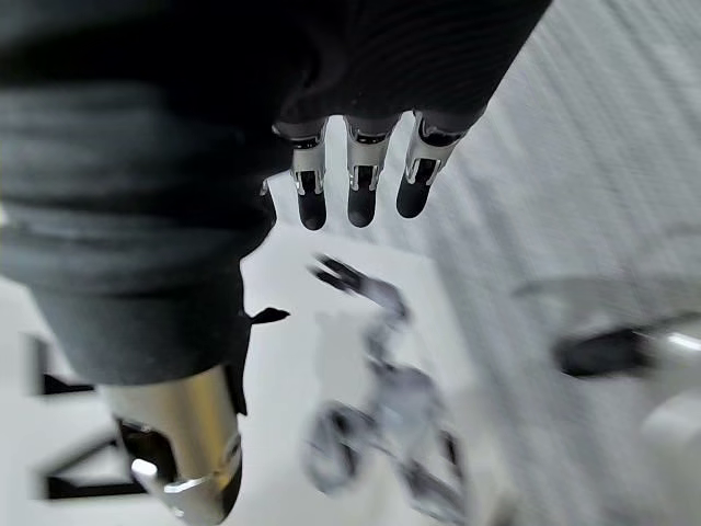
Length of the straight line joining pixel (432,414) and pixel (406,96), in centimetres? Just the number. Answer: 45
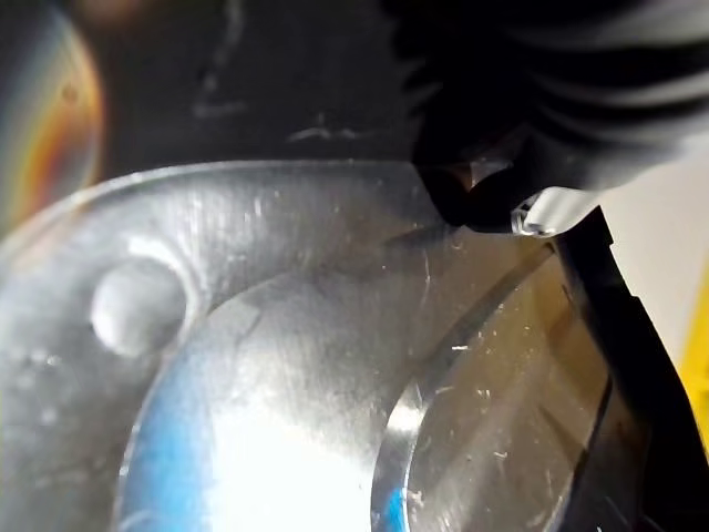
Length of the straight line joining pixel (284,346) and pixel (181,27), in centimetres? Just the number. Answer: 6
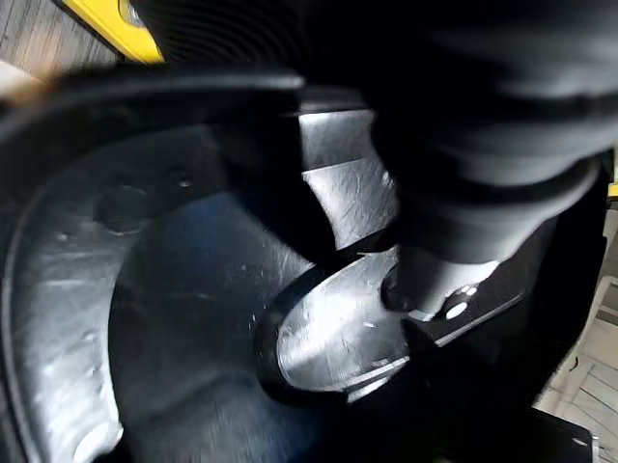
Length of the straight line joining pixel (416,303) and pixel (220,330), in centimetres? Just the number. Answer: 9
